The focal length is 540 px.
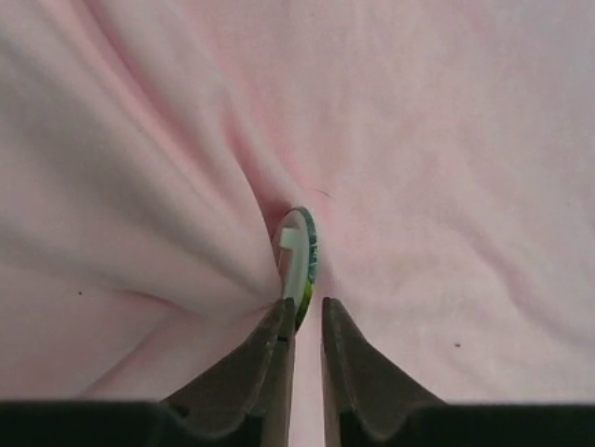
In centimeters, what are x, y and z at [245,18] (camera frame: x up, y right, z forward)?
(6.1, -1.6, 16.3)

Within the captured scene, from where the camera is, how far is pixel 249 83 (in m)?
0.17

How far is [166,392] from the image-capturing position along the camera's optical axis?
0.18 meters

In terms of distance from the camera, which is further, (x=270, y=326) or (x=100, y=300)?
(x=100, y=300)

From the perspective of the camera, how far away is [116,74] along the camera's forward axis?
0.15m

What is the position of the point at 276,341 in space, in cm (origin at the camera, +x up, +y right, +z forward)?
(-2.4, -0.4, 10.9)

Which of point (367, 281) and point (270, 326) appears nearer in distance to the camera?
point (270, 326)

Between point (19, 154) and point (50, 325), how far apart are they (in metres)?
0.05

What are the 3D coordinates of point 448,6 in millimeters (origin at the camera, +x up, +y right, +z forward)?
(76, 53, 190)

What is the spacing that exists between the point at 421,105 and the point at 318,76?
0.04 m

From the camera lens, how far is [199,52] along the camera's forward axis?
15.9 centimetres

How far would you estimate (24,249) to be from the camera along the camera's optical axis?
15.4cm

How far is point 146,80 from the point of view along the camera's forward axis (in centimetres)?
15.4

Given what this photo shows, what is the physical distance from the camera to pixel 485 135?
8.32 inches

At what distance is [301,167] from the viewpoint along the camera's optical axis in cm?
18.3

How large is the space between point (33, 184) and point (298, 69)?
0.09 metres

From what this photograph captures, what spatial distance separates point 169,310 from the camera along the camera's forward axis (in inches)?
6.94

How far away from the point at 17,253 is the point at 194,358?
0.06m

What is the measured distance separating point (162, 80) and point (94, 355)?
0.09m

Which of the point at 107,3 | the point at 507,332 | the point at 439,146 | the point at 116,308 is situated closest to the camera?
the point at 107,3

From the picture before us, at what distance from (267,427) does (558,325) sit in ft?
0.74

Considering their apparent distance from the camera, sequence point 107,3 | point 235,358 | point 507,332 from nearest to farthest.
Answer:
point 235,358
point 107,3
point 507,332

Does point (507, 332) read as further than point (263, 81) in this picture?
Yes
